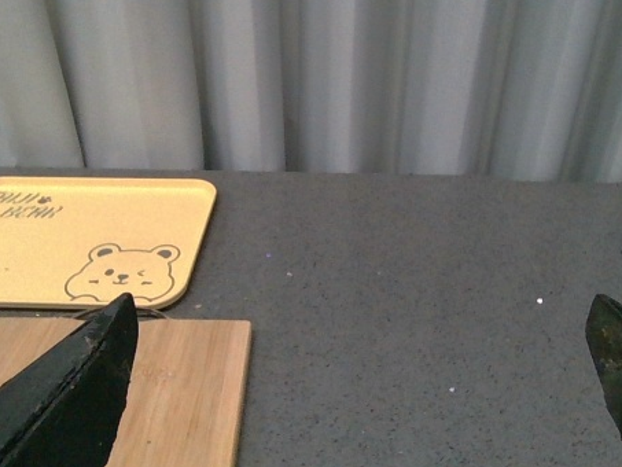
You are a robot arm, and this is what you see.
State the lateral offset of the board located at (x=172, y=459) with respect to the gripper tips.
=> 97 millimetres left.
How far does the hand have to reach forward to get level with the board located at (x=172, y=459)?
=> ~146 millimetres.
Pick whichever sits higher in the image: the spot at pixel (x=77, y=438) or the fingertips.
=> The fingertips.
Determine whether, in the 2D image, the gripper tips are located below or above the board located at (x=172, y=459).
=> Above.
